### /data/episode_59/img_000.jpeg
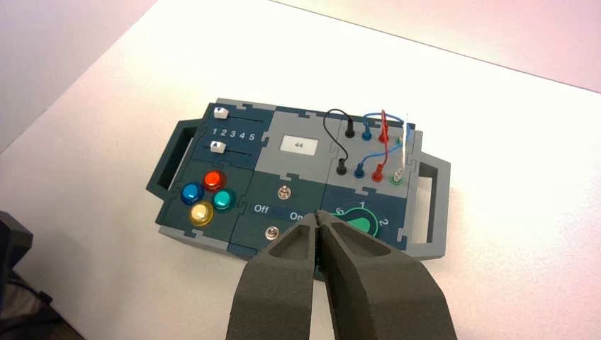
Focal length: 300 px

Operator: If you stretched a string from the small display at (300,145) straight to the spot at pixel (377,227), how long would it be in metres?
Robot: ~0.152 meters
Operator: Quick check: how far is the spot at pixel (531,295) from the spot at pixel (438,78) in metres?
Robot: ~0.354 meters
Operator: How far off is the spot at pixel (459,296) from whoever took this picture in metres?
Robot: ~0.384 meters
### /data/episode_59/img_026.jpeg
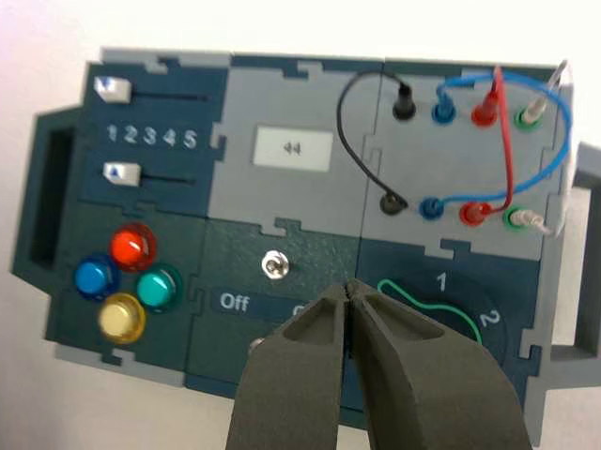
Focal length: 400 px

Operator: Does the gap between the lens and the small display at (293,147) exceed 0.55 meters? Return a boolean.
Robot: false
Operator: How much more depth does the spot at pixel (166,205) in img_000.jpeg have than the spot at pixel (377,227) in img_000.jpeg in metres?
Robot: ~0.072 meters
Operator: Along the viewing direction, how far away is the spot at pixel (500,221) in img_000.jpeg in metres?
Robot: ~0.414 meters
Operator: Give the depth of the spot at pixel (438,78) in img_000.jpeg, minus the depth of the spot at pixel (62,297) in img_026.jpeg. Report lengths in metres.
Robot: 0.243 meters
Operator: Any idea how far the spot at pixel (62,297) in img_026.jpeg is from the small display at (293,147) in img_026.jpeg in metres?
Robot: ~0.190 meters
